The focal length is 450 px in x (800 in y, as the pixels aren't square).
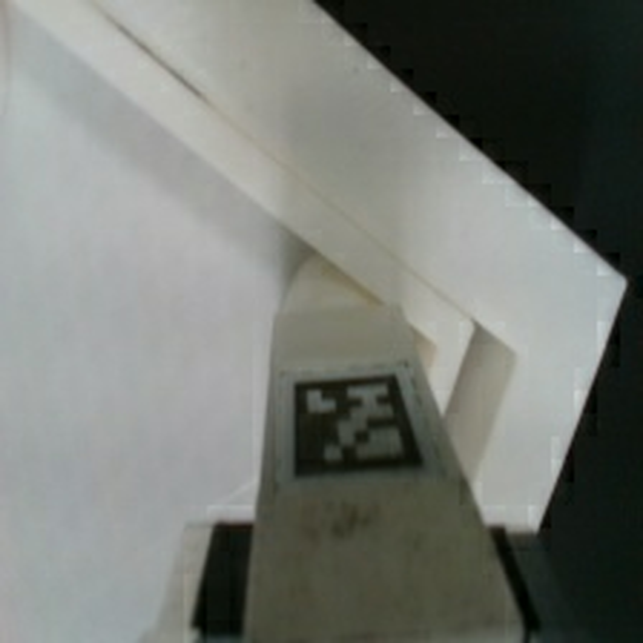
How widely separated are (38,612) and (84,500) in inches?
1.25

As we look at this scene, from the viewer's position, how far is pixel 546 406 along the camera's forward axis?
0.115m

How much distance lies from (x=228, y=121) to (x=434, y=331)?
5.5 cm

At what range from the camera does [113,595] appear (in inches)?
6.03

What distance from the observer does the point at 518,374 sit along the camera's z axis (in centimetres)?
11.3

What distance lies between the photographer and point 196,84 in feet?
0.325

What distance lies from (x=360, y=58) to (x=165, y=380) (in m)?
0.082

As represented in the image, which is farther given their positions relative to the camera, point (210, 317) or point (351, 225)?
point (210, 317)

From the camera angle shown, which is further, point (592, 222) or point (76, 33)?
point (592, 222)

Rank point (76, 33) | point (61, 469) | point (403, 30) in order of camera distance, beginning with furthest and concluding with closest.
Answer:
point (61, 469)
point (403, 30)
point (76, 33)

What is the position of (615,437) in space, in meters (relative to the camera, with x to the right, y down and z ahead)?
(0.094, 0.022, 0.147)

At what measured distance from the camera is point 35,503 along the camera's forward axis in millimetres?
147

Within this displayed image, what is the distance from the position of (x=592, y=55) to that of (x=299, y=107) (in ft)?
0.278

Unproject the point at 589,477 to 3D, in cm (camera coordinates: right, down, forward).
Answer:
(8.6, 3.0, 14.9)

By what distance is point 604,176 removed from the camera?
132mm

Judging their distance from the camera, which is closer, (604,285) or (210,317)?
(604,285)

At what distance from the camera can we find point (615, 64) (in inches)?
4.96

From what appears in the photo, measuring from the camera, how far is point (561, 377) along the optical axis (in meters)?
0.114

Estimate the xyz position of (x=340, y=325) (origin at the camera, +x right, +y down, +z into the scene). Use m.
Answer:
(0.003, 0.001, 0.099)

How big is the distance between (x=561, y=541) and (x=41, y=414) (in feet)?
0.556

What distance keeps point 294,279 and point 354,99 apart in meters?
0.036

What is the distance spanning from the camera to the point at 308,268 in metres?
0.122

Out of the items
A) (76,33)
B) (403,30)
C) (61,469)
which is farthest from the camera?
(61,469)
